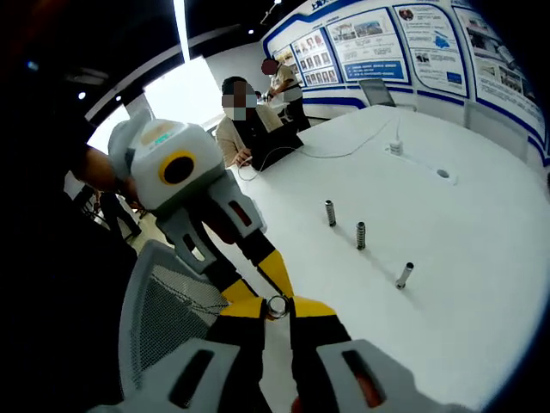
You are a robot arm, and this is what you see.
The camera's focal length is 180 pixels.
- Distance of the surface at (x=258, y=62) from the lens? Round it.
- 3.4 meters.
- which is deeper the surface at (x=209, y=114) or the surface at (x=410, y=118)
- The surface at (x=209, y=114).
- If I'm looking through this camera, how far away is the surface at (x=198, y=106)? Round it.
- 3.4 meters.
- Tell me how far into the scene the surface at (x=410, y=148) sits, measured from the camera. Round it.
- 0.4 meters.
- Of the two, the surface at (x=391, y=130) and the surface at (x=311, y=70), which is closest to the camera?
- The surface at (x=391, y=130).
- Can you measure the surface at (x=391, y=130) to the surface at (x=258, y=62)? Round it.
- 4.6 meters.
